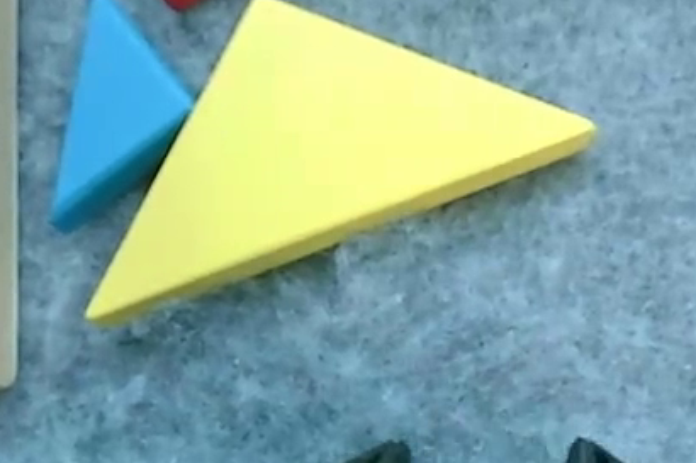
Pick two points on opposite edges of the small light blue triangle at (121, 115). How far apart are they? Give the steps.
True size ~ 2.0 cm
Opposite edges: (71, 106), (179, 127)
Apparent size = sqrt((179 - 71)**2 + (127 - 106)**2) = 110 px
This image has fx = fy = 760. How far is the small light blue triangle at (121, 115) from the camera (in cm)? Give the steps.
Depth = focal length * true size / apparent size = 760 * 2.0 / 110 = 13.8 cm
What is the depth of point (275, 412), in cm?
13.7
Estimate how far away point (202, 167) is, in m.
0.134
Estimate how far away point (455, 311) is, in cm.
13.7
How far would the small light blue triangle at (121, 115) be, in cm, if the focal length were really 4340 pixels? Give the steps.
Depth = focal length * true size / apparent size = 4340 * 2.0 / 110 = 78.9 cm
